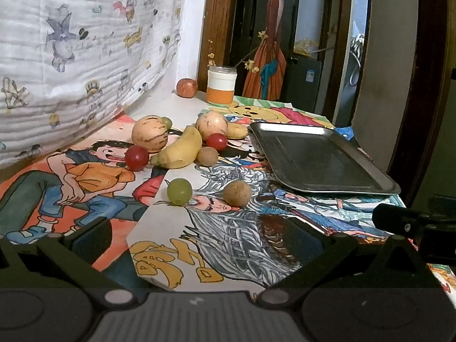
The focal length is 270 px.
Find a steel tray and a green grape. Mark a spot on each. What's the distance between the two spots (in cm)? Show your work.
Steel tray: pixel (309, 159), depth ≈ 42.9 cm
Green grape: pixel (179, 190), depth ≈ 26.1 cm
Offset across the image ≈ 21.2 cm
Depth offset = 42.9 − 26.1 = 16.8 cm
Total distance = √(offset across the image² + depth offset²) = √(21.2² + 16.8²) = 27.0 cm
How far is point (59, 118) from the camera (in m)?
0.272
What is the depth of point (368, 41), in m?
1.466
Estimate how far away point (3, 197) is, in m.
0.205
